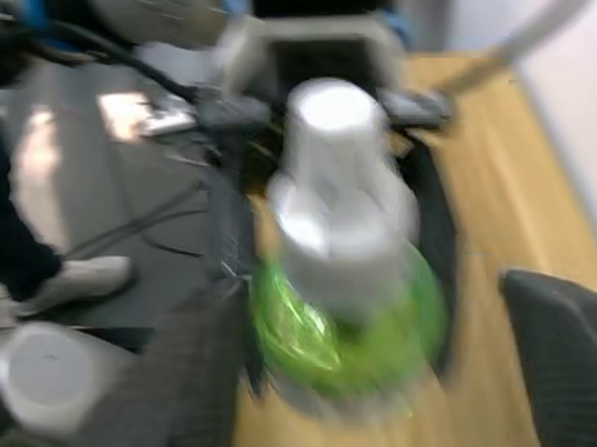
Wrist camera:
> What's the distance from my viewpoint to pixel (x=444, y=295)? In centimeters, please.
13.1
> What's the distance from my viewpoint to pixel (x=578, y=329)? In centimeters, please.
7.1
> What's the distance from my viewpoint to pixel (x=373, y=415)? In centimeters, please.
12.0
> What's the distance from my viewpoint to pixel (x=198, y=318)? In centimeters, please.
8.1
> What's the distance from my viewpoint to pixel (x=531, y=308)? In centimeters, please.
8.6
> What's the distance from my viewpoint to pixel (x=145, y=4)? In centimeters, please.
24.6
